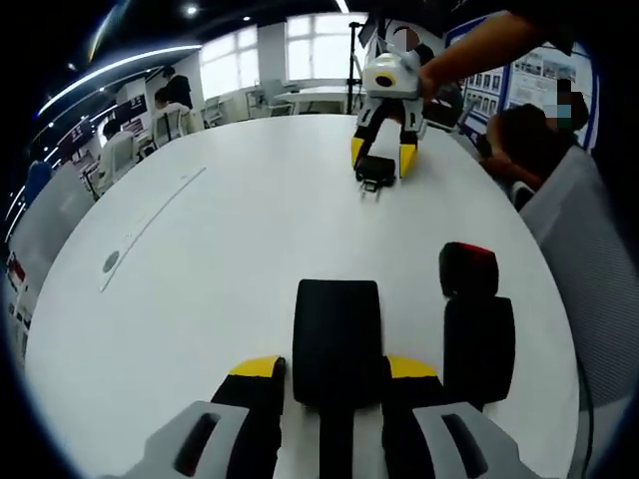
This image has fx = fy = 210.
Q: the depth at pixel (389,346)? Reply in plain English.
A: Roughly 13 centimetres.
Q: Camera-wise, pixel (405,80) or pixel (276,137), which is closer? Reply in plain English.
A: Closer: pixel (405,80)
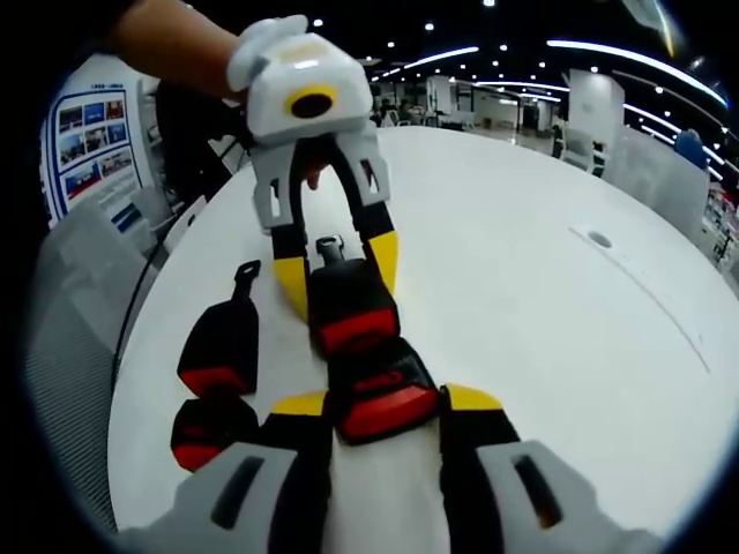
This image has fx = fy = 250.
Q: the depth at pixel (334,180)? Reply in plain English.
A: Roughly 44 centimetres.
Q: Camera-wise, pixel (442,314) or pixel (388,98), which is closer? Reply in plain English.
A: Closer: pixel (442,314)
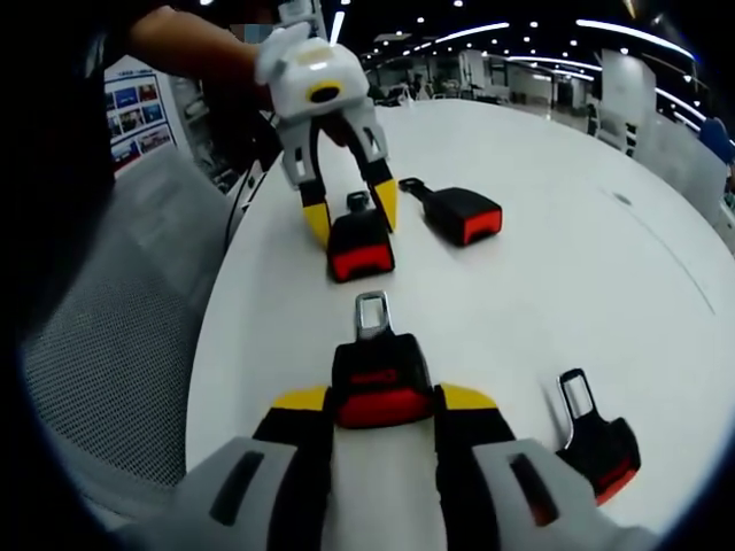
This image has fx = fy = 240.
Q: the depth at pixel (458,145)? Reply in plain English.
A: Roughly 42 centimetres.
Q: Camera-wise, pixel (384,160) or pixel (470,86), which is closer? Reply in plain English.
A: Closer: pixel (384,160)
